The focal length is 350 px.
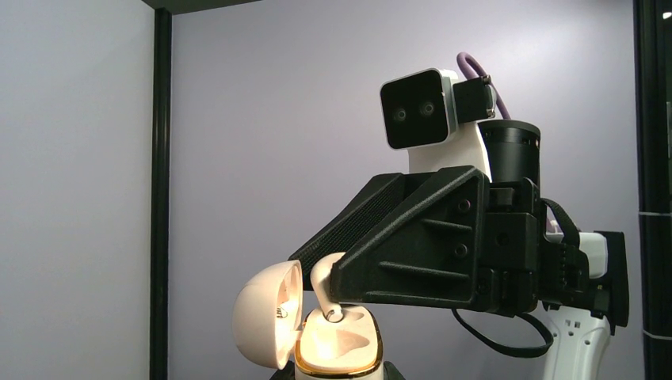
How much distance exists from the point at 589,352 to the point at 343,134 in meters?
0.529

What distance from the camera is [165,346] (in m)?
0.814

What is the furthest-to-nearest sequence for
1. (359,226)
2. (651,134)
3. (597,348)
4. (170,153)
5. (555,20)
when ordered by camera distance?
(170,153) → (555,20) → (651,134) → (597,348) → (359,226)

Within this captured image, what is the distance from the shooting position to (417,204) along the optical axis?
15.1 centimetres

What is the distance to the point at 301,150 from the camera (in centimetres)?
74.4

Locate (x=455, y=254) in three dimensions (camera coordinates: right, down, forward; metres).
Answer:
(0.054, 0.029, 0.159)

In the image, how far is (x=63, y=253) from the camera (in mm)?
610

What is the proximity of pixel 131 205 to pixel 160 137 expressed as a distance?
0.569 ft

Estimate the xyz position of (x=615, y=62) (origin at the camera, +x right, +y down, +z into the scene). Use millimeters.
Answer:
(491, -231, 606)

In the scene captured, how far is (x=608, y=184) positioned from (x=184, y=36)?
3.123ft

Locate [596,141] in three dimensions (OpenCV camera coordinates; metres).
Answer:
(0.460, -0.092, 0.610)

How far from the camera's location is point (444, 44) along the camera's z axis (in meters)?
0.679

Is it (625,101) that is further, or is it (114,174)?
(114,174)

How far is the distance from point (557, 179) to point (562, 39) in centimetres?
25.9

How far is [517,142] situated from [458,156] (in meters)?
0.078

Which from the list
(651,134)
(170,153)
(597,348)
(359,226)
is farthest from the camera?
(170,153)

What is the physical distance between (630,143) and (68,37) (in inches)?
40.04

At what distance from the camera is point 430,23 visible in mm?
687

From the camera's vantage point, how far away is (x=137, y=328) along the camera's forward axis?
773 millimetres

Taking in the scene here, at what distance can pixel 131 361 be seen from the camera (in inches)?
29.87

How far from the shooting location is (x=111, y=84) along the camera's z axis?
2.301 feet

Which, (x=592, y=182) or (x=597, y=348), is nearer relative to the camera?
(x=597, y=348)

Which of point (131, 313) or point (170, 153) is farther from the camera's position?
point (170, 153)
